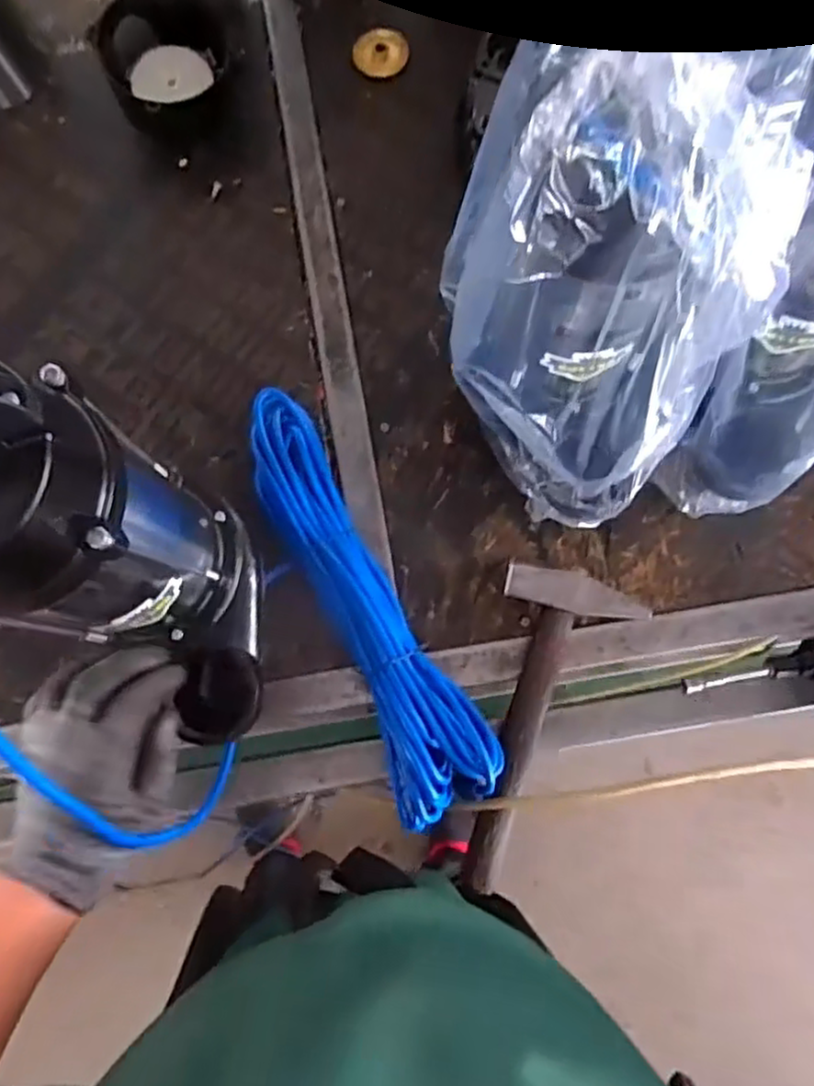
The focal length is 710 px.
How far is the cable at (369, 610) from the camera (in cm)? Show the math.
Opposite edges: (268, 386), (453, 803)
Real span ≈ 39.9 cm
Apparent span = √((453 − 268)² + (803 − 386)²) = 456 px
Depth = focal length × real span / apparent span = 710 × 39.9 / 456 = 62.1 cm
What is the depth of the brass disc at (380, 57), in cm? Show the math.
Opposite edges: (351, 54), (409, 54)
Real span ≈ 6.2 cm
Apparent span = 409 − 351 = 58 px
Depth = focal length × real span / apparent span = 710 × 6.2 / 58 = 75.9 cm
